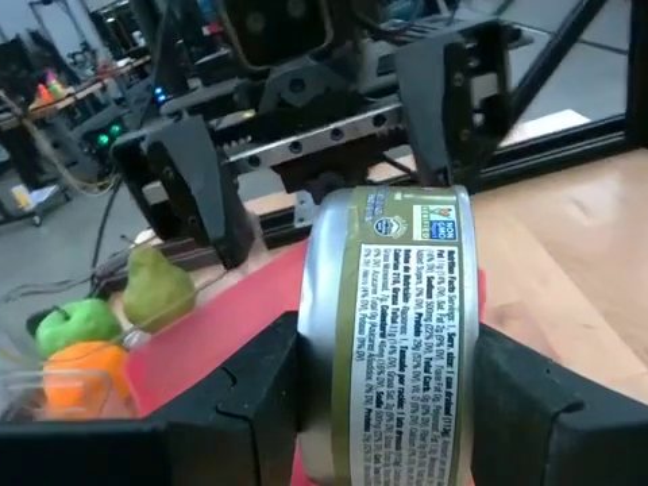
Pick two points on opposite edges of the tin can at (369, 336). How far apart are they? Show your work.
Actual size ≈ 3.6 cm
Endpoints: (300, 336), (477, 336)
Size in the image = 477 - 300 = 177 px
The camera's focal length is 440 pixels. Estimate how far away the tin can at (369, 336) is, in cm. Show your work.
Distance = focal length · actual size / size in the image = 440 · 3.6 / 177 = 8.9 cm
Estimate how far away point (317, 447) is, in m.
0.09
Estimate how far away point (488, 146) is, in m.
0.20
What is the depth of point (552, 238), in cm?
43.5
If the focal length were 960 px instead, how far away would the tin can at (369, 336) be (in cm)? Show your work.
Distance = focal length · actual size / size in the image = 960 · 3.6 / 177 = 19.5 cm
